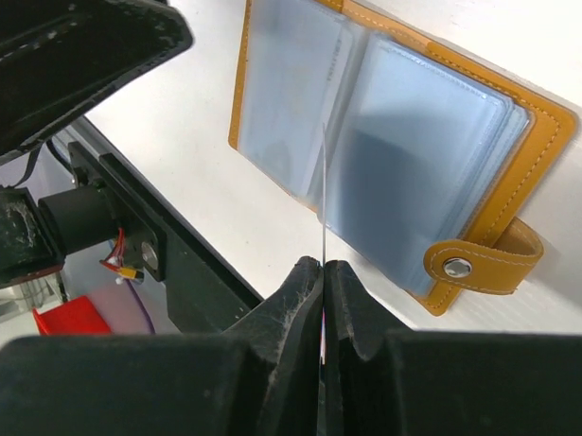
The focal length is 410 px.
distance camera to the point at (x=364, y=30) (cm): 16
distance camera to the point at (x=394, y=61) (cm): 15
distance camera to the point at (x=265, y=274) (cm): 29
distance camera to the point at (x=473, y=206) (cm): 14
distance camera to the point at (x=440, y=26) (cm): 14
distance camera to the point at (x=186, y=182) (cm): 33
